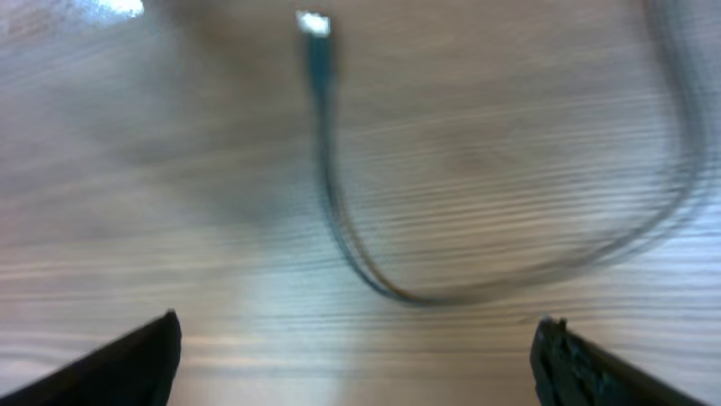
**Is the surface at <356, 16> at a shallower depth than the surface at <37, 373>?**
yes

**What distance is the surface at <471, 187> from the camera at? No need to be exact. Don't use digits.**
eighteen centimetres

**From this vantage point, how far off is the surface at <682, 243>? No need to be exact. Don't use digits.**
seventeen centimetres

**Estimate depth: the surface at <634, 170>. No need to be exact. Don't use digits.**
sixteen centimetres

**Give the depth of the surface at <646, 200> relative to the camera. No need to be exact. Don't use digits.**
seventeen centimetres

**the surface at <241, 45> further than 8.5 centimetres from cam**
yes

